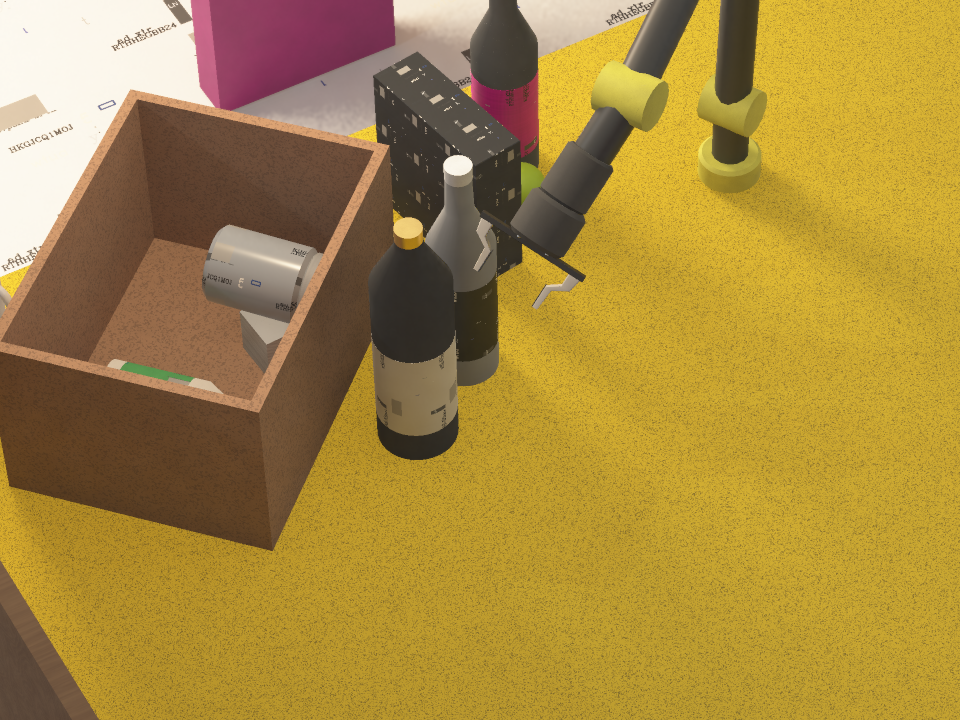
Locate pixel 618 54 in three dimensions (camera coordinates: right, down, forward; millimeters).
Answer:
(165, -364, 4203)

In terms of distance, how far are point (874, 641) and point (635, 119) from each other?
586mm

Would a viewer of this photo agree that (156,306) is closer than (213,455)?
No

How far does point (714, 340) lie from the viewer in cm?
389.1

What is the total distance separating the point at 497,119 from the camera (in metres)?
3.983

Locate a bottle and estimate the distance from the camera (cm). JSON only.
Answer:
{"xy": [413, 347], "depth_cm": 365.0}

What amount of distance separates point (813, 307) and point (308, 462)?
60.0 centimetres

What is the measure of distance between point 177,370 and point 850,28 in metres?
0.944

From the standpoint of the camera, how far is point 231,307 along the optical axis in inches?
150.71

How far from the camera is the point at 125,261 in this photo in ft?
12.898

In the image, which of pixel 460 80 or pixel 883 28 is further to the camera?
pixel 460 80

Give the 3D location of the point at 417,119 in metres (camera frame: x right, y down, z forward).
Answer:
(-0.068, -0.264, 3.871)

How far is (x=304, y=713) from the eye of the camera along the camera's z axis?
11.682 feet

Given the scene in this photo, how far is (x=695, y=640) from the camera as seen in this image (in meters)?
3.613

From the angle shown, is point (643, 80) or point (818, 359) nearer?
point (643, 80)

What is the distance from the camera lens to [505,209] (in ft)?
12.773

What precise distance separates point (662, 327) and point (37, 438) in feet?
2.323

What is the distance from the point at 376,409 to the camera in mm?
3773
